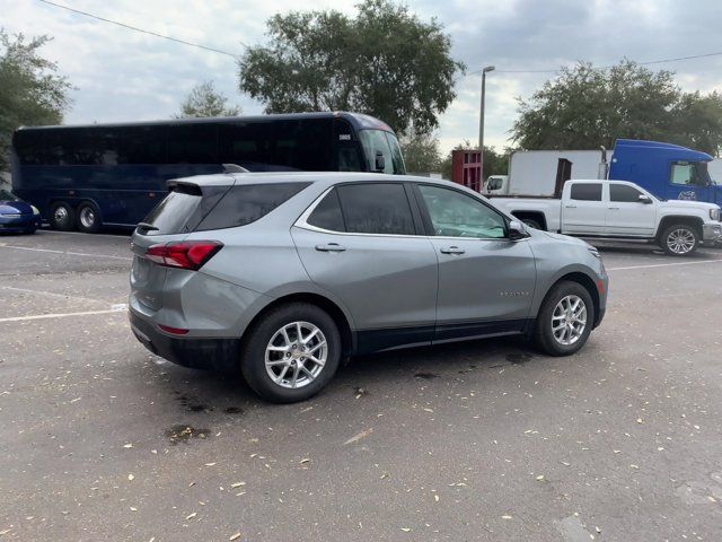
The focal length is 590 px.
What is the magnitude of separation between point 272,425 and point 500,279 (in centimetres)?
237

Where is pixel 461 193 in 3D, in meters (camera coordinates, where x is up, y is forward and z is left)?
(0.69, 5.21, -0.90)

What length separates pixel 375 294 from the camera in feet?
15.0

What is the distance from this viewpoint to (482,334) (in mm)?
5215

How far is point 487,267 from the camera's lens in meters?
5.10

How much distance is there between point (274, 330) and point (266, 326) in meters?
0.07

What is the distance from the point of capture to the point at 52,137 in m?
18.0

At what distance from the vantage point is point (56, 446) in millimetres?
3672

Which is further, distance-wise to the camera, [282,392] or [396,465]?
[282,392]

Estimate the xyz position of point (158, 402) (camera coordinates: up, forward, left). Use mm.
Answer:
(-985, 4398, 1517)

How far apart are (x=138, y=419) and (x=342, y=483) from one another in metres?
1.66

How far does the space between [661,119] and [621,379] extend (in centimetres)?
3375

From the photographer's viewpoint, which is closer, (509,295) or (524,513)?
(524,513)

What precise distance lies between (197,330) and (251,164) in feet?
36.7

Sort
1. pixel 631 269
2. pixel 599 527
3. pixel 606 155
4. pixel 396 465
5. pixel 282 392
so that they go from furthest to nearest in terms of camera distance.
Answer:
pixel 606 155 > pixel 631 269 > pixel 282 392 > pixel 396 465 > pixel 599 527

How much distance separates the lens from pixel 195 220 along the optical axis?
4.15m

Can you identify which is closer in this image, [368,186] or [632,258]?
[368,186]

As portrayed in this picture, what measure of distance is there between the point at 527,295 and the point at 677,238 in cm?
1160

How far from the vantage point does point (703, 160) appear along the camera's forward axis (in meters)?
17.5

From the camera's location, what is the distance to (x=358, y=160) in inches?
511

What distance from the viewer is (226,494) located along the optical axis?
3164 mm

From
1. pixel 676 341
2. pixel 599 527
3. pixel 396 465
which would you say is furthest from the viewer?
pixel 676 341

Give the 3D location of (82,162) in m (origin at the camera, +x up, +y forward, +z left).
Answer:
(3.25, 17.50, 8.29)
